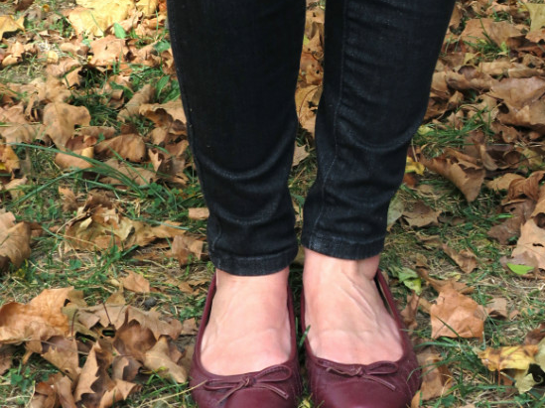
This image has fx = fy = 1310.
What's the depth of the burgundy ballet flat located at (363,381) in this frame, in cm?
106.6 cm

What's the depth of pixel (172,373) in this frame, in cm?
110.5 cm

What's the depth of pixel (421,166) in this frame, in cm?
138.8 cm

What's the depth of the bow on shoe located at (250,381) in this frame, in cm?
106.1 cm

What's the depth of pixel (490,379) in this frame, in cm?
111.8 cm

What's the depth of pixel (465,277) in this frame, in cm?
124.1 cm

